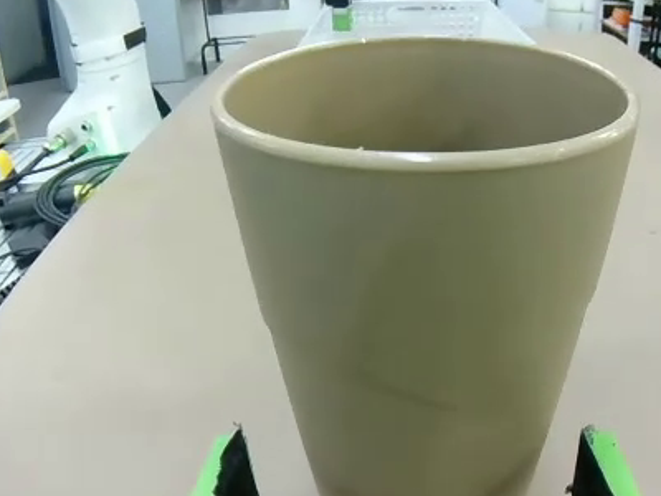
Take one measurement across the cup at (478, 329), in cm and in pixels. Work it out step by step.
True span ≈ 12.9 cm
Opposite edges: (404, 38), (521, 495)
Span in the image = √((521 - 404)² + (495 - 38)²) = 472 px
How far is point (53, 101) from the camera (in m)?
3.742
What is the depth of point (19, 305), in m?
0.317
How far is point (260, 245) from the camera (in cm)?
10.8
